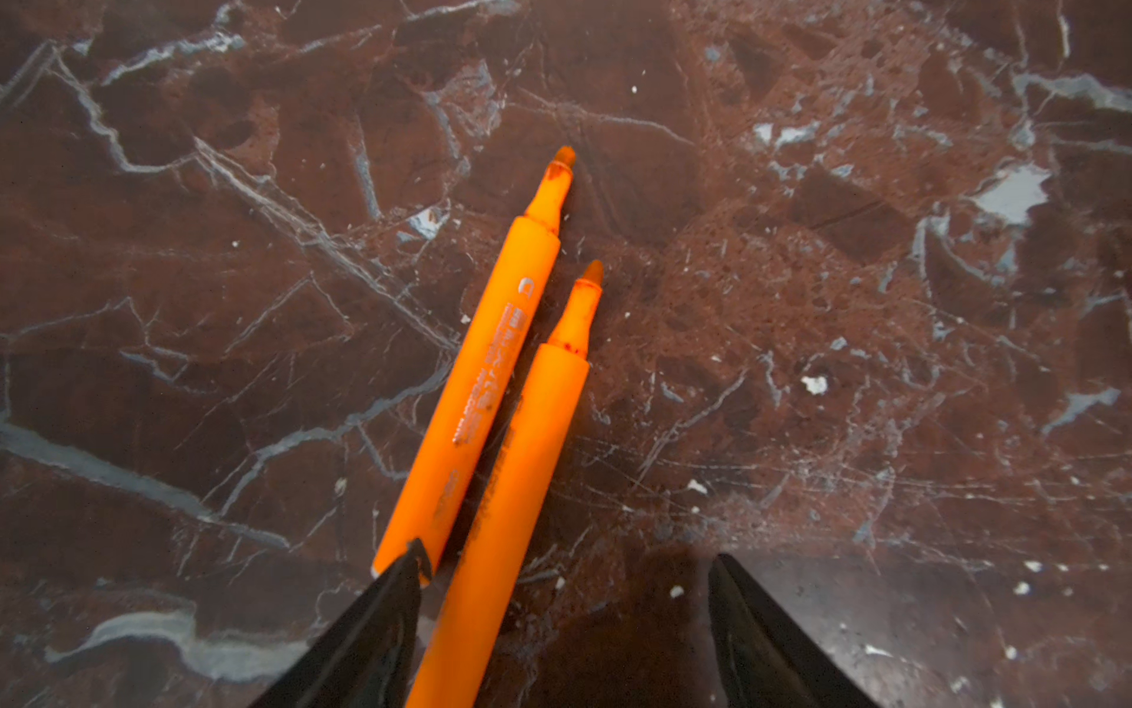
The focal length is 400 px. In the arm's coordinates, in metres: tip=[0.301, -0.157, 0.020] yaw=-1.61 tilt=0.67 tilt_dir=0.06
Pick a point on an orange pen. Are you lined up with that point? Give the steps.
Orange pen: pixel (454, 665)
Going straight down, the gripper lands at: (564, 564)
Offset right in the picture ≈ -0.026 m
Offset up in the picture ≈ -0.018 m
Picture right, in the arm's axes = (cos(yaw), sin(yaw)) = (cos(-1.61), sin(-1.61)) = (-0.039, -0.999)
Picture up, in the arm's axes = (-sin(yaw), cos(yaw)) = (0.999, -0.039)
Move = offset right × picture right + offset up × picture up = -0.026 × (-0.039, -0.999) + (-0.018) × (0.999, -0.039) = (-0.017, 0.027) m
New position = tip + move = (0.301, -0.157) + (-0.017, 0.027) = (0.284, -0.130) m
Distance to move = √((-0.017)² + 0.027²) = 0.032 m
Lined up (within 0.02 m)? 0.032 ≥ 0.02, so no
